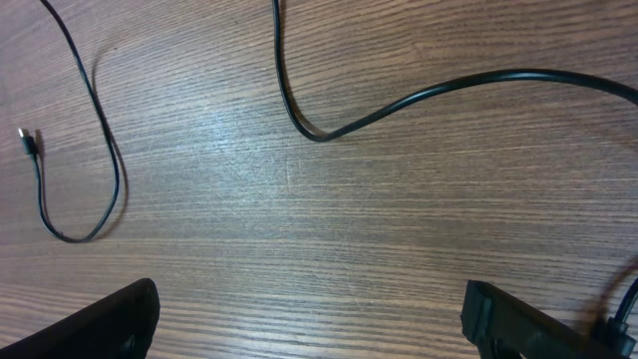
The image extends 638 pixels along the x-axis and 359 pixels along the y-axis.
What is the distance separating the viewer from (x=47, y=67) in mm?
272

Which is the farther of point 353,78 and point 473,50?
point 353,78

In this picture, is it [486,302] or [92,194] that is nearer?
[486,302]

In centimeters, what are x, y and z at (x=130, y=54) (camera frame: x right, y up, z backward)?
(-13.6, 9.1, -23.5)

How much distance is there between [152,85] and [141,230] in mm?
108

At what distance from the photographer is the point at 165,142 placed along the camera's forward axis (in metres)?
0.228

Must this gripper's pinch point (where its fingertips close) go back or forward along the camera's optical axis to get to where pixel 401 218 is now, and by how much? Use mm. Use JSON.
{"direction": "forward", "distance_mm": 75}

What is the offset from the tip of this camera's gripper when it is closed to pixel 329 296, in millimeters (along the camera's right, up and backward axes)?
(8, -34, -93)

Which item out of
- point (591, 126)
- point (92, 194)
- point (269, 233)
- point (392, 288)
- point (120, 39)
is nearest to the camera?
point (591, 126)

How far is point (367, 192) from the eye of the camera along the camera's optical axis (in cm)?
17.6

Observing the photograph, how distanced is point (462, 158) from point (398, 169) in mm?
31

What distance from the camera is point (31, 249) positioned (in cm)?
29.9

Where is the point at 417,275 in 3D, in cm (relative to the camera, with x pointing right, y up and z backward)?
(5.3, -5.1, -16.9)

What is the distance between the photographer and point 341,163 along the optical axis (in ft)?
0.590

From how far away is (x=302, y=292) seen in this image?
19.4 centimetres

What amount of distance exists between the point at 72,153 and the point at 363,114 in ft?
0.812

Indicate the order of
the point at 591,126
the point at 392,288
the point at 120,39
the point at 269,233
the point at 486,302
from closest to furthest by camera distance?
the point at 486,302
the point at 591,126
the point at 392,288
the point at 269,233
the point at 120,39

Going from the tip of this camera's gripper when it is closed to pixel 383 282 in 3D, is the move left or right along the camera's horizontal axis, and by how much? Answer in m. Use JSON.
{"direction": "right", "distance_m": 0.037}

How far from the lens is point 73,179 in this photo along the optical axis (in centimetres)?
26.9

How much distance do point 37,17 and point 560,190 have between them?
1.300 feet

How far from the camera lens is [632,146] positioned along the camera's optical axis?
0.434 ft

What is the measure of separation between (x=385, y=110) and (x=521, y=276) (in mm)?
103

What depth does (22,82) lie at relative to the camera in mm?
287

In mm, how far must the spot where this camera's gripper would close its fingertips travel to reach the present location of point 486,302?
47

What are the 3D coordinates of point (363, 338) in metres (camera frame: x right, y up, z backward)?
(0.027, -0.090, -0.182)

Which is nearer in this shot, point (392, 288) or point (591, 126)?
point (591, 126)
